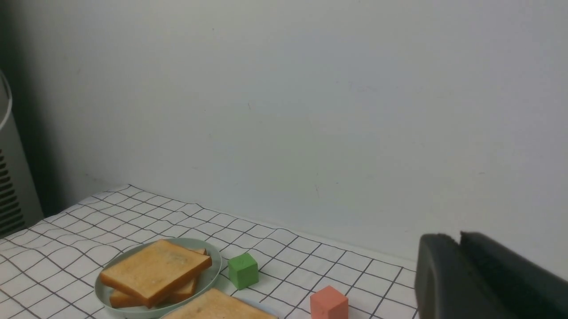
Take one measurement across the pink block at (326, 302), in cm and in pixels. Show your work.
Real span ~ 4.9 cm
Endpoints: (310, 302), (348, 302)
Span in pixels = 348 - 310 = 38 px
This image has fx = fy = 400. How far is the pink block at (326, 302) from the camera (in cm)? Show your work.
Distance from the camera = focal length * real span / span in pixels = 400 * 4.9 / 38 = 51.6 cm
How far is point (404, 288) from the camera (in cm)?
59.2
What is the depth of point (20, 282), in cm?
64.7
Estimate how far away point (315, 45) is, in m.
0.606
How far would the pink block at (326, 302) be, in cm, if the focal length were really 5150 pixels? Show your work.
Distance from the camera = focal length * real span / span in pixels = 5150 * 4.9 / 38 = 664.1 cm
